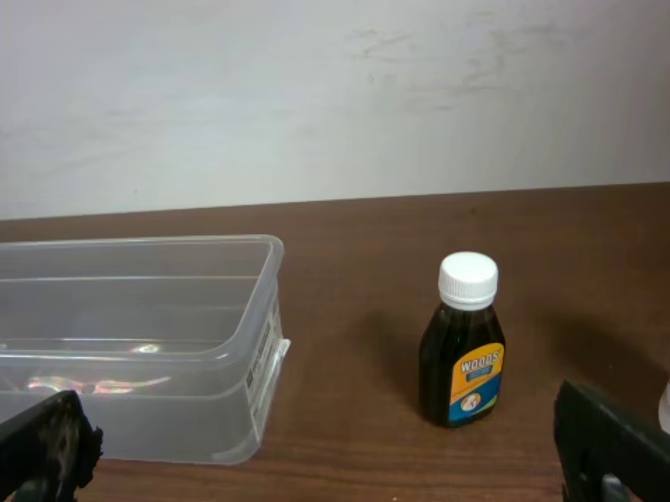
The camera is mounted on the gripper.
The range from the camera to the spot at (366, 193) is 62.6 centimetres.
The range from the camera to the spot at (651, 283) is 41.4 centimetres.
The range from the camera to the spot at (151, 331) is 38.2 centimetres.
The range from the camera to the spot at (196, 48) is 54.4 centimetres.
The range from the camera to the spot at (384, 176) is 61.3 centimetres.
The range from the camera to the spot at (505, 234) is 50.8 centimetres.
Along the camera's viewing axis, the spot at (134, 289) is 36.2 centimetres out.
